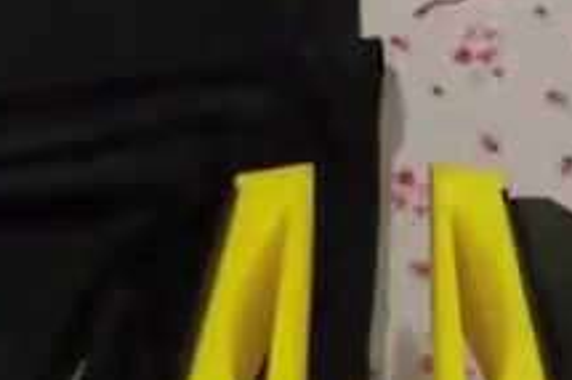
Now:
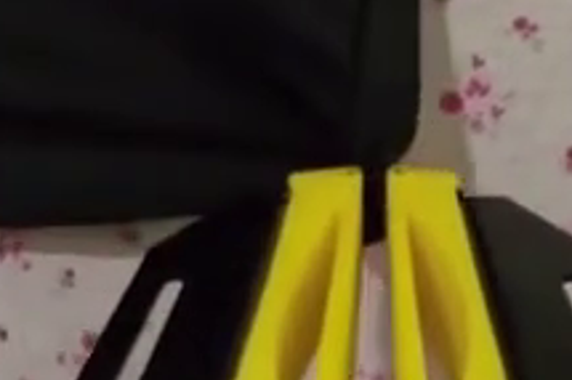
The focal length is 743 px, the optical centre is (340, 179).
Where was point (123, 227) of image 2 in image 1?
out of view
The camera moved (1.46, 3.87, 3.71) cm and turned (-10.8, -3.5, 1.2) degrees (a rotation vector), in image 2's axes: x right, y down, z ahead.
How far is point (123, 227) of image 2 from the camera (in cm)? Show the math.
In image 1: out of view, so can't triangulate
Estimated depth: about 25.1 cm
